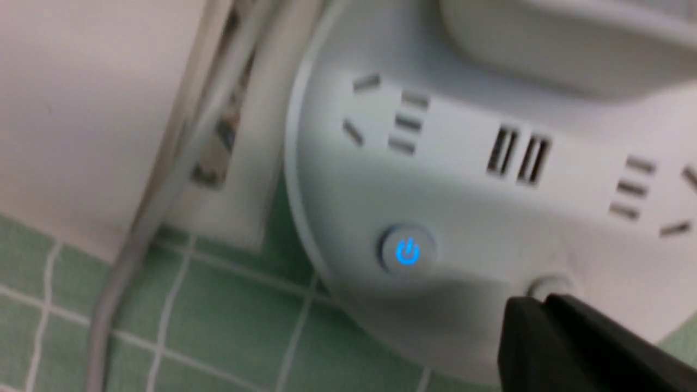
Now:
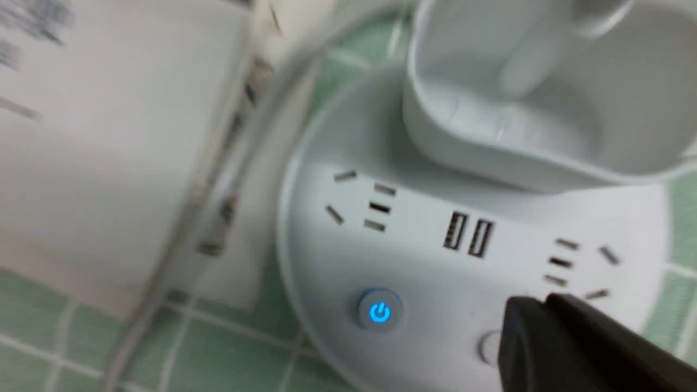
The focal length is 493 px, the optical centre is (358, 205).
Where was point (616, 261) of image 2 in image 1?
out of view
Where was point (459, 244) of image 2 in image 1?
[506, 168]
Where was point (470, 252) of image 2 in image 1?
[520, 178]
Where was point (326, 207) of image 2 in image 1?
[343, 124]
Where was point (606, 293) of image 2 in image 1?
[688, 226]
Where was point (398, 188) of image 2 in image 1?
[432, 98]
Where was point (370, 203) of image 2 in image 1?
[397, 118]
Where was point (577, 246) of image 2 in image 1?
[653, 168]
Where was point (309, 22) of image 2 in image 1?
out of view
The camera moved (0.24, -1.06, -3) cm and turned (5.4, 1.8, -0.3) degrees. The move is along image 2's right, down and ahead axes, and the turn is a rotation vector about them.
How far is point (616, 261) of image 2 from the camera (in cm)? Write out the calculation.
Match in image 1: out of view, so can't triangulate
Depth by eye ≈ 16.7 cm
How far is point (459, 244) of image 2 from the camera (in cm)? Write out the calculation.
Match in image 1: (506, 168)
Lens distortion: small
With the camera's turn undone = (506, 168) rotated by (-5.4, -1.8, 0.3) degrees = (489, 215)
Disparity in x = 489 − 459 = 30 px
Pixels from centre = 489 − 358 = 131 px
Depth = (focal length × move right − pixels from centre × move ahead) / disparity = (493 × 0.24 − 131 × (-3)) / 30 = (118.32 − (-393)) / 30 = 511.32 / 30 = 17.0 cm
